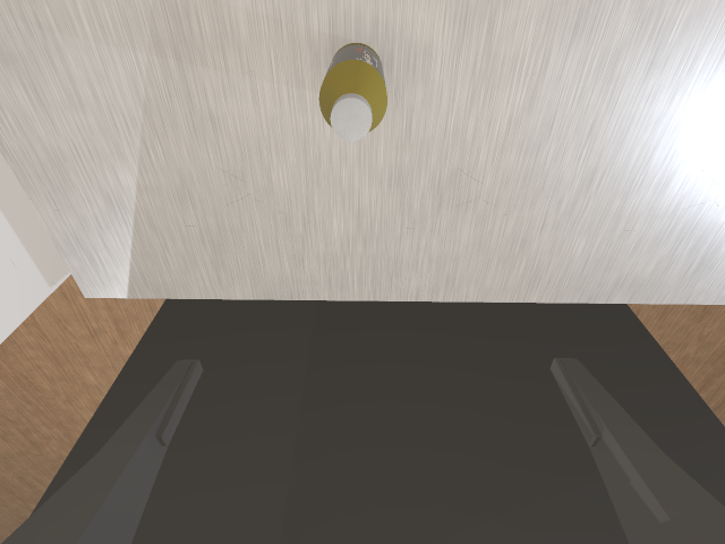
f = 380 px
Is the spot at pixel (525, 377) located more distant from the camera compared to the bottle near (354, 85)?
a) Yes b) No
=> a) Yes
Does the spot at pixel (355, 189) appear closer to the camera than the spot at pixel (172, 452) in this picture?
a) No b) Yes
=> b) Yes
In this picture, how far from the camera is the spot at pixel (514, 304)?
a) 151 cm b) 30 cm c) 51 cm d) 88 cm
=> d) 88 cm
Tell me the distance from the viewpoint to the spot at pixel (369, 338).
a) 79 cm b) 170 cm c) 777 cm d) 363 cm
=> a) 79 cm
